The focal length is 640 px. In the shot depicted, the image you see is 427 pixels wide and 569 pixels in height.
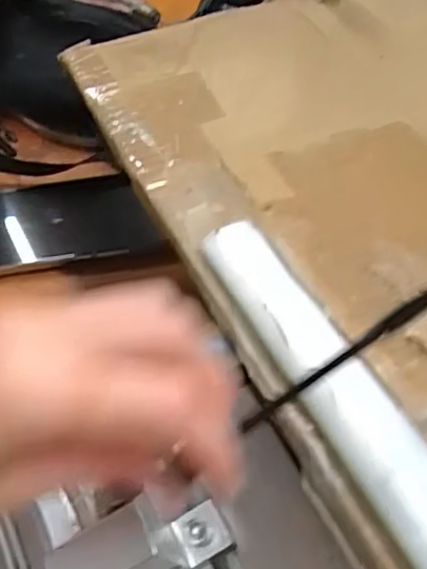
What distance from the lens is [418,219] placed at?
28.6 cm

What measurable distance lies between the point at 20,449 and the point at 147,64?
0.857ft

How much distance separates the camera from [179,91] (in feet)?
1.16

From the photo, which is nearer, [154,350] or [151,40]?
[154,350]

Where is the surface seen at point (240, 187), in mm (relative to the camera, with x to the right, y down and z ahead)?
(13, -46, 298)

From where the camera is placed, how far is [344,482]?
21.7 centimetres

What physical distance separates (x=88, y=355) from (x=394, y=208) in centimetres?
17.3

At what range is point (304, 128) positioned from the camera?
1.078 ft

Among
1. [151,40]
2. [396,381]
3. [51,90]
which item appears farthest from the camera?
[51,90]

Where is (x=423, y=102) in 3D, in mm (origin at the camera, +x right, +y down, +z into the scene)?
(116, -101, 355)

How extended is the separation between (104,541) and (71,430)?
8.4 centimetres

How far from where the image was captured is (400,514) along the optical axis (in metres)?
0.20

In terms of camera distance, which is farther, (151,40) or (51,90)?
(51,90)

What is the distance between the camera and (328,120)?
33.4 centimetres

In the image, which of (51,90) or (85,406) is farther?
(51,90)

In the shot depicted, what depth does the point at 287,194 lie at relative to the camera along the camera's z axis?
29.8 cm

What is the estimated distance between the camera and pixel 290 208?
0.963 ft

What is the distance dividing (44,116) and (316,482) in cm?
39.2

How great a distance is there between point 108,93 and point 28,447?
0.23 meters

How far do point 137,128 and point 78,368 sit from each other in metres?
0.19

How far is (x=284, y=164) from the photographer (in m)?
0.31

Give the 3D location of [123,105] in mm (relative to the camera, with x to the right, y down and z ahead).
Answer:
(-50, -99, 346)

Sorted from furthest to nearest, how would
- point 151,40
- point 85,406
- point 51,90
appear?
1. point 51,90
2. point 151,40
3. point 85,406
